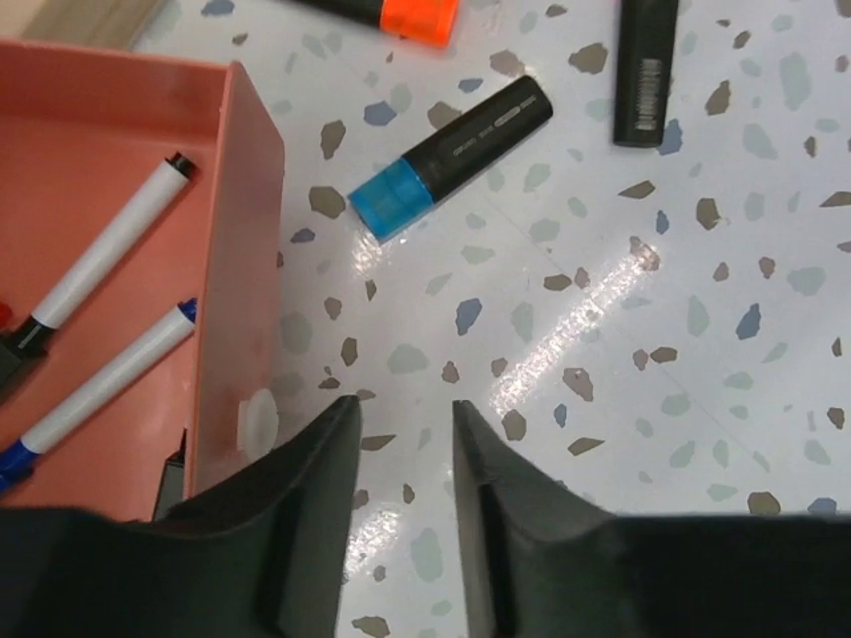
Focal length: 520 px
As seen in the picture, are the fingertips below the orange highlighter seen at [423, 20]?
yes
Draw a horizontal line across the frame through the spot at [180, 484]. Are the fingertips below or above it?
above
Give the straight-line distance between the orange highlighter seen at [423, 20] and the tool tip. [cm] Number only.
18.7
